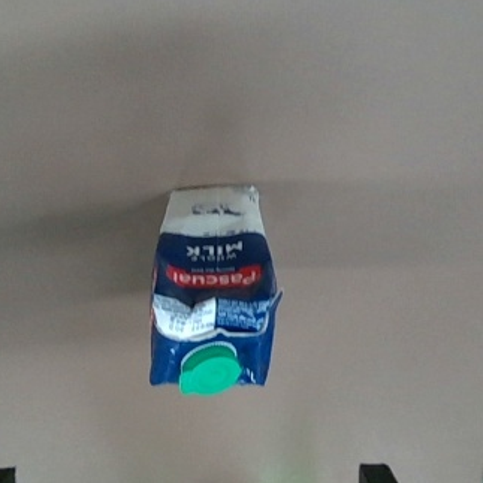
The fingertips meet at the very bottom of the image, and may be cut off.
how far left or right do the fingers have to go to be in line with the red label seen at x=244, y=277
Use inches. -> 0.9 in to the right
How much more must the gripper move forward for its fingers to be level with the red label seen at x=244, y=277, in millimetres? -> around 173 mm
